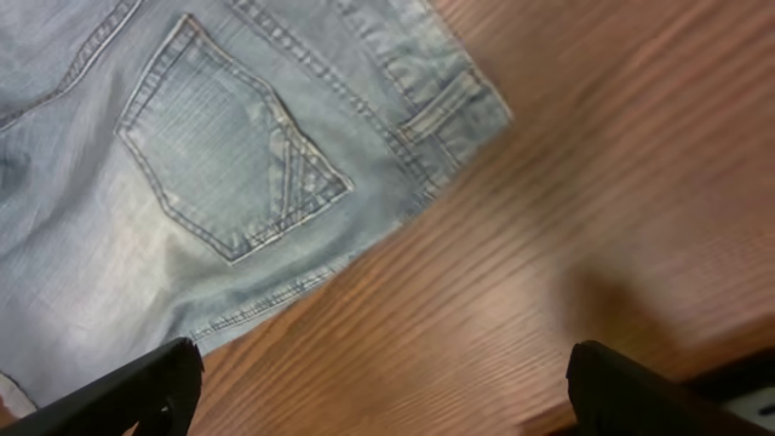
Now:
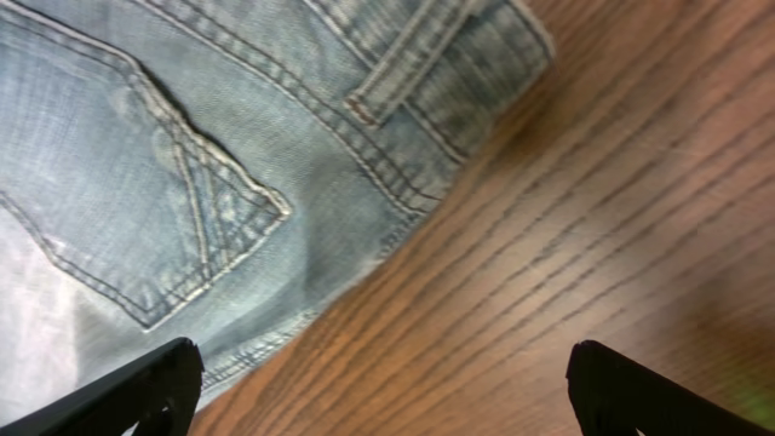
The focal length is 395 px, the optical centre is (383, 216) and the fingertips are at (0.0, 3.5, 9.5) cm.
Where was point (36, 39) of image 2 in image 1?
[222, 70]
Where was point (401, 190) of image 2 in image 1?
[423, 181]
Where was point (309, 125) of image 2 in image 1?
[372, 139]
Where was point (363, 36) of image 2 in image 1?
[415, 96]
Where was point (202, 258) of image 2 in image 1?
[282, 215]
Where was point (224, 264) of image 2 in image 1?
[298, 220]
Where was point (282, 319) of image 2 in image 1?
[333, 257]
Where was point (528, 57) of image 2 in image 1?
[498, 119]
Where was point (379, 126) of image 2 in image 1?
[415, 144]
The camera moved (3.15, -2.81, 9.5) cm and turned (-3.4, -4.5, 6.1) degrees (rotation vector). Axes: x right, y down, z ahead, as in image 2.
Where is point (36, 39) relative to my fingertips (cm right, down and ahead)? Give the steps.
In image 1: (222, 70)
Lens distortion: small
With the camera's turn undone = (222, 70) rotated by (3.4, 4.5, -6.1) degrees = (238, 64)
Shift in x = 238 - 36 = 202 px
Pixels from centre = 238 - 383 = -145 px
Depth = (focal length × move right - pixels from centre × move ahead) / shift = (395 × 3.15 - (-145) × 9.5) / 202 = (1244.25 - (-1377.5)) / 202 = 2621.75 / 202 = 13.0 cm
Right of the camera ≈ -11.6 cm
Down from the camera ≈ -5.9 cm
From the fingertips = (right, down, depth) - fingertips = (-11.6, -5.9, 13.0) - (0.0, 3.5, 9.5) = (-11.6, -9.4, 3.5) cm
Between the fingers? no
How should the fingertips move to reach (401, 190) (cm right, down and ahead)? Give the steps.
In image 1: (423, 181)
Lens distortion: small
With the camera's turn undone = (423, 181) rotated by (3.4, 4.5, -6.1) degrees = (450, 151)
Shift in x = 450 - 401 = 49 px
Pixels from centre = 450 - 383 = 67 px
Depth = (focal length × move right - pixels from centre × move ahead) / shift = (395 × 3.15 - 67 × 9.5) / 49 = (1244.25 - 636.5) / 49 = 607.75 / 49 = 12.4 cm
Right of the camera = (x - centre x) × depth / focal length = (401 - 383) × 12.4 / 395 = 0.6 cm
Down from the camera = (y - centre y) × depth / focal length = (190 - 216) × 12.4 / 395 = -0.8 cm
From the fingertips = (right, down, depth) - fingertips = (0.6, -0.8, 12.4) - (0.0, 3.5, 9.5) = (0.6, -4.3, 2.9) cm
Between the fingers? no
